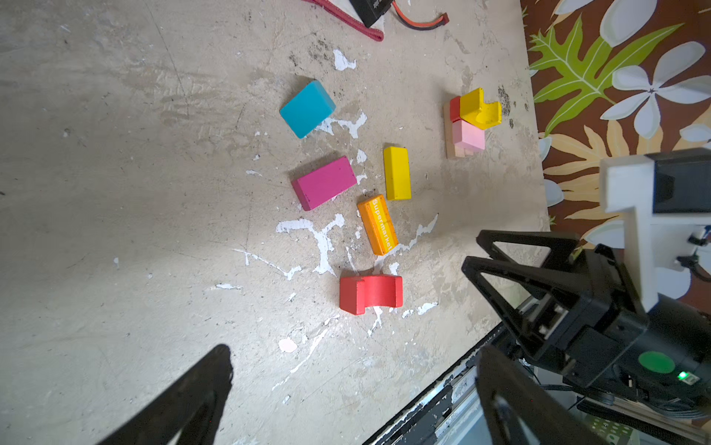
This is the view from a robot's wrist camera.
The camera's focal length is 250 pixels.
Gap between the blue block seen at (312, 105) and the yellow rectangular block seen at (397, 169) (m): 0.082
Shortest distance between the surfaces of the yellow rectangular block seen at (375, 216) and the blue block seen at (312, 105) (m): 0.084
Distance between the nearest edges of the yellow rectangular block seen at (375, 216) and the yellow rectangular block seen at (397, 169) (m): 0.015
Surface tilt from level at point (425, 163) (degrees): 0
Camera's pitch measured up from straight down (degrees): 35
